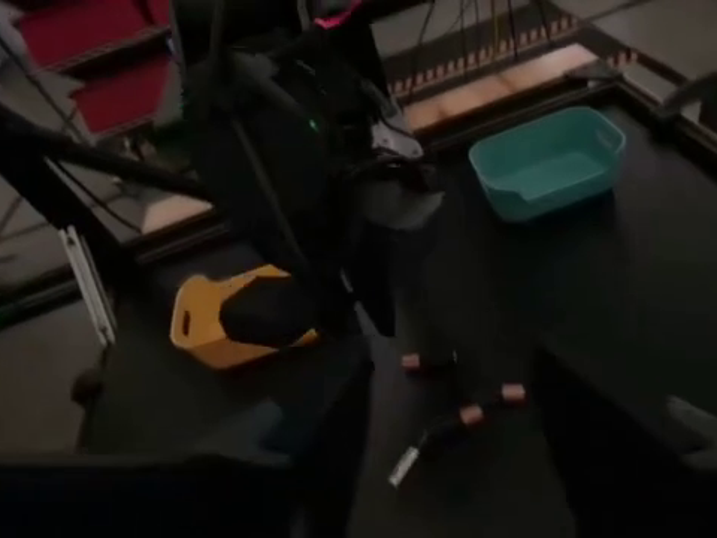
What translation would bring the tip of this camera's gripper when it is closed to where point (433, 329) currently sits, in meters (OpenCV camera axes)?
(0.054, 0.040, 0.362)

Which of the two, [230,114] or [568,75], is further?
[568,75]

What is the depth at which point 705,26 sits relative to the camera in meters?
2.169

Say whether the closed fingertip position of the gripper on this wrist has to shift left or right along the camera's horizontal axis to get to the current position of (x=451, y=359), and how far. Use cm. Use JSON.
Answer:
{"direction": "right", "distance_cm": 6.5}

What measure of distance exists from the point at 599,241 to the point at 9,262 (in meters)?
3.014

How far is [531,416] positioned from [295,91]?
29.8 cm

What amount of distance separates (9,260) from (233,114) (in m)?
3.039

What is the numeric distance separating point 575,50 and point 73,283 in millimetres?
828

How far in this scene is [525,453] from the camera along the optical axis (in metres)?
0.360

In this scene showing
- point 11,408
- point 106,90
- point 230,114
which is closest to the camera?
point 230,114

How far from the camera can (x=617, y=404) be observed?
68 mm

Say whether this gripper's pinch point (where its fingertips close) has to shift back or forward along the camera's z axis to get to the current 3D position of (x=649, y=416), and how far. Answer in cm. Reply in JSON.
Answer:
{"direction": "back", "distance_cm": 4.4}

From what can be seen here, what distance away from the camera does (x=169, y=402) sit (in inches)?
20.41

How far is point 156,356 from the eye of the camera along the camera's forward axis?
573 mm

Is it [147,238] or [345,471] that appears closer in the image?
[345,471]

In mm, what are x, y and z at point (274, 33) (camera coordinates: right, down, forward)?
(-46, -129, 270)

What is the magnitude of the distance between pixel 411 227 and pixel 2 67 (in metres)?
4.414

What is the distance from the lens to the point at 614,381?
77 mm

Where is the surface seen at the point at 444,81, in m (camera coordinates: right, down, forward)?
(0.456, -0.987, 2.517)

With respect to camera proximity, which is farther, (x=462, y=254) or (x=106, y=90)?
(x=106, y=90)

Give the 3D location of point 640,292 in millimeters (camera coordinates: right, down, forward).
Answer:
(258, 21, 421)

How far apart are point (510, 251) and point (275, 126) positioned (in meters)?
0.352

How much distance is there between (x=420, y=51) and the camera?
2.859 m

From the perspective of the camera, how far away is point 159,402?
52.3 cm

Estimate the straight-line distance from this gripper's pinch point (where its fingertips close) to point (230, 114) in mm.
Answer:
160

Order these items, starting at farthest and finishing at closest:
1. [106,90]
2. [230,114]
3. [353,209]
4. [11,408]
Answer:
[106,90] → [11,408] → [353,209] → [230,114]

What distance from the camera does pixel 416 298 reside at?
1.657ft
